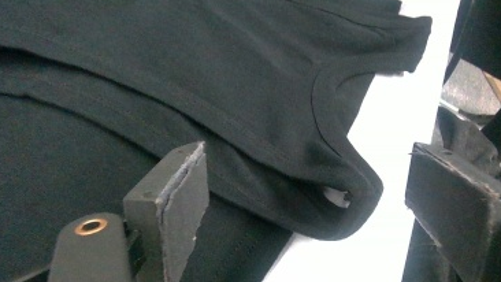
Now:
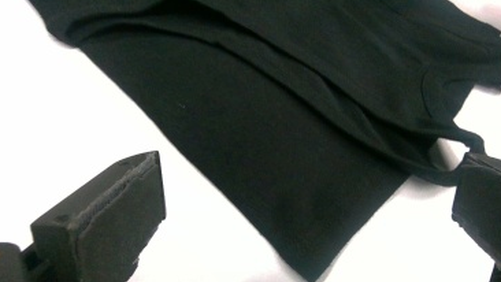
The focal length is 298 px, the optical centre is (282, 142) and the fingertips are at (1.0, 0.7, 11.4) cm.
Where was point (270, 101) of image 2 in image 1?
[111, 168]
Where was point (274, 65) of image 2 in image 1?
[116, 110]
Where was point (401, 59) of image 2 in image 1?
[289, 62]
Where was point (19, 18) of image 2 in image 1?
out of view
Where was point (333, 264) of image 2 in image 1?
out of view
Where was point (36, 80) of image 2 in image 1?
out of view
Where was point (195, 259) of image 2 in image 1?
out of view
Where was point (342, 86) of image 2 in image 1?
[211, 124]
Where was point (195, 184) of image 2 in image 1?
out of view
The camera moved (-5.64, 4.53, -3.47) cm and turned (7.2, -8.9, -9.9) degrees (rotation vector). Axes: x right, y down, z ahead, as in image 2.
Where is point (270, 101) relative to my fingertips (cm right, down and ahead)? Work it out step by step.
Same point in image 1: (111, 168)
Lens distortion: small
Without the rotation = (111, 168) rotated by (-7.2, 8.9, 9.9) degrees = (161, 178)
Parallax in x = 161 − 270 = -109 px
Pixels from centre = 161 − 282 = -121 px
Depth = (focal length × move right − pixels from centre × move ahead) / parallax = (298 × (-5.64) − (-121) × (-3.47)) / (-109) = (-1680.72 − 419.87) / (-109) = -2100.59 / (-109) = 19.3 cm
Right of the camera = (x − centre x) × depth / focal length = (270 − 282) × 19.3 / 298 = -0.8 cm
Down from the camera = (y − centre y) × depth / focal length = (101 − 142) × 19.3 / 298 = -2.7 cm
Offset = (right, down, depth) − fingertips = (-0.8, -2.7, 19.3) − (1.0, 0.7, 11.4) = (-1.8, -3.4, 7.9) cm
Would the fingertips close on that exact spot? no
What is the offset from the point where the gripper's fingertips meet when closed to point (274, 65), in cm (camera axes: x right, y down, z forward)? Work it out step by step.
Same point in image 1: (116, 110)
Lens distortion: small
Without the rotation = (116, 110) rotated by (-7.2, 8.9, 9.9) degrees = (178, 126)
Parallax in x = 178 − 274 = -96 px
Pixels from centre = 178 − 282 = -104 px
Depth = (focal length × move right − pixels from centre × move ahead) / parallax = (298 × (-5.64) − (-104) × (-3.47)) / (-96) = (-1680.72 − 360.88) / (-96) = -2041.6 / (-96) = 21.3 cm
Right of the camera = (x − centre x) × depth / focal length = (274 − 282) × 21.3 / 298 = -0.6 cm
Down from the camera = (y − centre y) × depth / focal length = (65 − 142) × 21.3 / 298 = -5.5 cm
Offset = (right, down, depth) − fingertips = (-0.6, -5.5, 21.3) − (1.0, 0.7, 11.4) = (-1.6, -6.2, 9.9) cm
Would the fingertips close on that exact spot? no
